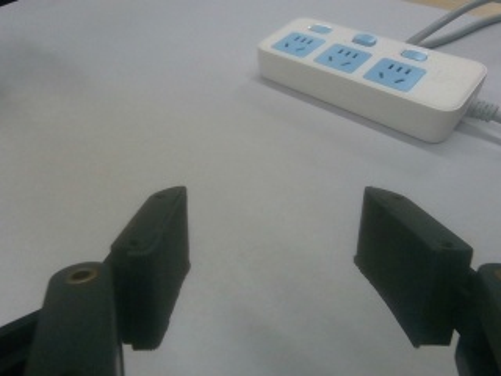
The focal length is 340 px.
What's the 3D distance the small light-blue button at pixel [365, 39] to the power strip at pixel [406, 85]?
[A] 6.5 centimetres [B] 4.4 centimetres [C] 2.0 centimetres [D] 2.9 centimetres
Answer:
A
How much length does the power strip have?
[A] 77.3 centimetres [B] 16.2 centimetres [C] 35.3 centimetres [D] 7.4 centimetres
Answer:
B
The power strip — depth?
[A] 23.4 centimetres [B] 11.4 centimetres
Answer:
A
